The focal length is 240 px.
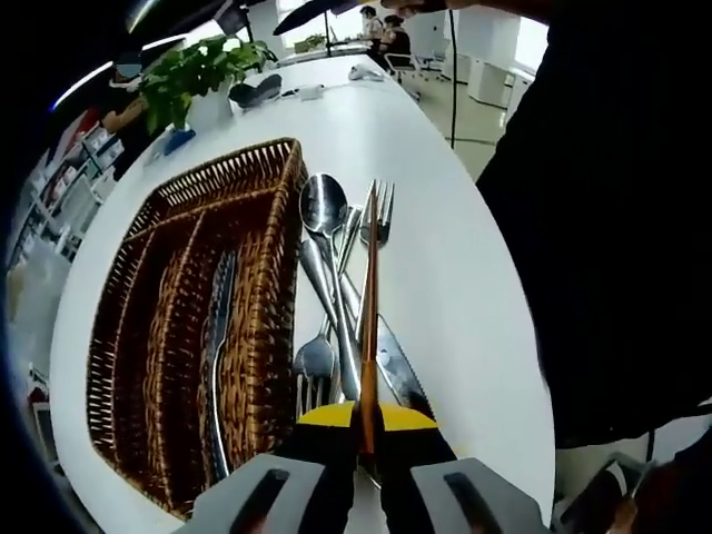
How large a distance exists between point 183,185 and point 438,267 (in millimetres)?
342

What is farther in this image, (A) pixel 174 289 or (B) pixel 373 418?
(A) pixel 174 289

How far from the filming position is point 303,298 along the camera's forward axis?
0.177 m

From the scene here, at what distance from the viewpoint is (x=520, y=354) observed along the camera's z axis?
14.7 centimetres

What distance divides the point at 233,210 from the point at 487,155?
6.472ft

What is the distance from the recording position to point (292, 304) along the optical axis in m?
0.170

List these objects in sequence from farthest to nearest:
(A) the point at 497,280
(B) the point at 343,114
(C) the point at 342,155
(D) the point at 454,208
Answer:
(B) the point at 343,114, (C) the point at 342,155, (D) the point at 454,208, (A) the point at 497,280

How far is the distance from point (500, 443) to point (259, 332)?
0.174 meters

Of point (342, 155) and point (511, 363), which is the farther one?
point (342, 155)

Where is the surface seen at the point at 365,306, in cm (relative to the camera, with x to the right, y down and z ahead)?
(-0.2, 1.3, 16.6)

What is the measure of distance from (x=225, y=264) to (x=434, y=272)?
0.606 feet

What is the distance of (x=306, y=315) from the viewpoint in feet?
0.562

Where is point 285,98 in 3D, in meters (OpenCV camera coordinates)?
(-0.229, -0.521, 0.455)

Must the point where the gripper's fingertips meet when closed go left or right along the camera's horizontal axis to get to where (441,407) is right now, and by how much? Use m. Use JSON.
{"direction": "right", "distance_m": 0.051}

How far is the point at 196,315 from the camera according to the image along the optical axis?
0.154 metres

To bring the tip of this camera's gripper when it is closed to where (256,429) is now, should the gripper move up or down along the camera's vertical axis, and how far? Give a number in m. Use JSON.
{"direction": "down", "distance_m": 0.019}

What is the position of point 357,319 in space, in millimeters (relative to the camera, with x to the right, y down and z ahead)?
(-8, 22, 160)

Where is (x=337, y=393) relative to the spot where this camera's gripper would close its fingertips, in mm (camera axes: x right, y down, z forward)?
(-18, 18, 18)

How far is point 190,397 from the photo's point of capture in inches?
4.97

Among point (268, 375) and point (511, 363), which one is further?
point (511, 363)

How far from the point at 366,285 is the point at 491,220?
14.5 cm

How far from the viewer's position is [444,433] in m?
0.129

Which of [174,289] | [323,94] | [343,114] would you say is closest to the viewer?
[174,289]

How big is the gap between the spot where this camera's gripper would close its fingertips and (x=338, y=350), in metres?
0.037

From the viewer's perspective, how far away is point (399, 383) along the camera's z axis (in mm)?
139

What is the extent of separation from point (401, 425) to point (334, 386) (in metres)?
0.074

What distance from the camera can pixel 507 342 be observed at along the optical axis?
0.153m
